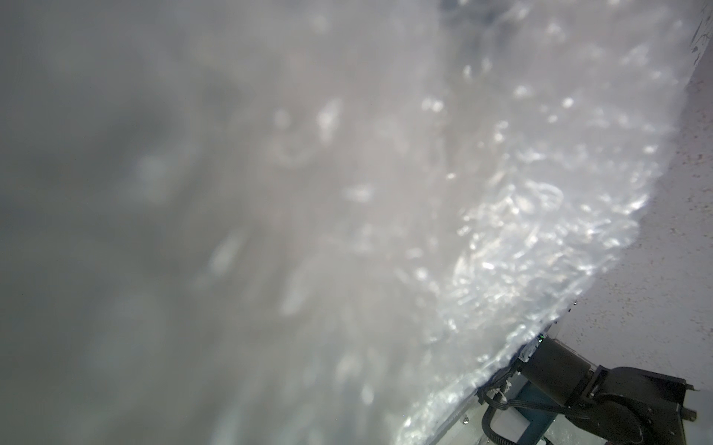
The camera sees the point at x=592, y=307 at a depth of 54.4 cm.
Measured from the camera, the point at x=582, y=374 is 31.6 cm away.
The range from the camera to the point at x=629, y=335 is 51.5 cm.
